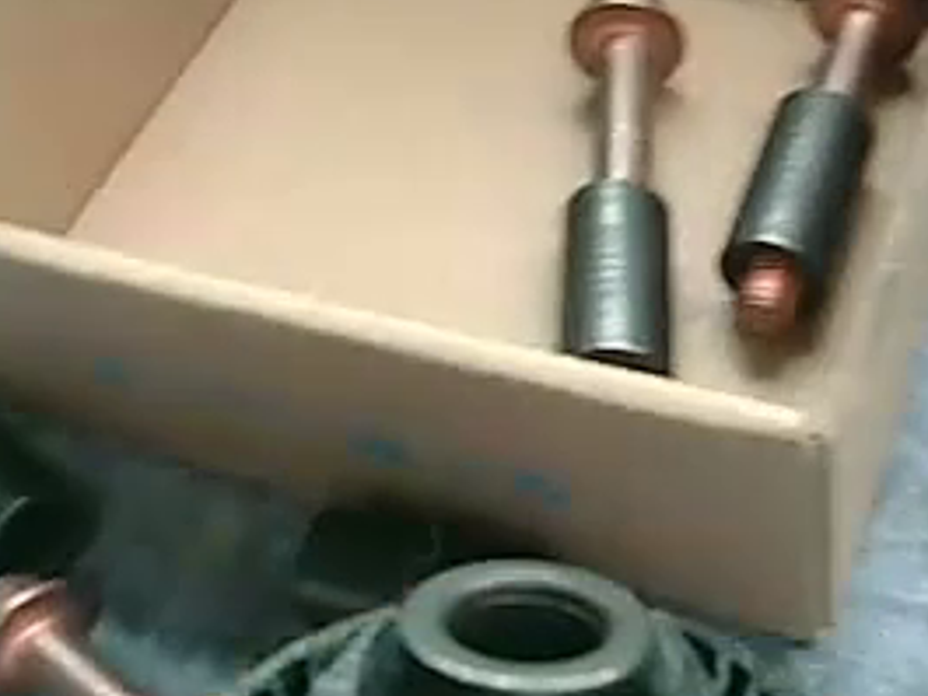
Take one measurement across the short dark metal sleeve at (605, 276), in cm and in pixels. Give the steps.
Physical size ≈ 1.5 cm
Edges: (565, 276), (667, 276)
Apparent size = 667 − 565 = 102 px
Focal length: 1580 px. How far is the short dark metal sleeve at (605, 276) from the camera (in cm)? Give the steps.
Depth = focal length × physical size ÷ apparent size = 1580 × 1.5 ÷ 102 = 23.2 cm
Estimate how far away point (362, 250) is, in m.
0.269
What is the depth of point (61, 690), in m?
0.217
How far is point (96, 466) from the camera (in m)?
0.252
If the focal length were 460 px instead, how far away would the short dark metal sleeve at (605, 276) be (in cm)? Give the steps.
Depth = focal length × physical size ÷ apparent size = 460 × 1.5 ÷ 102 = 6.8 cm
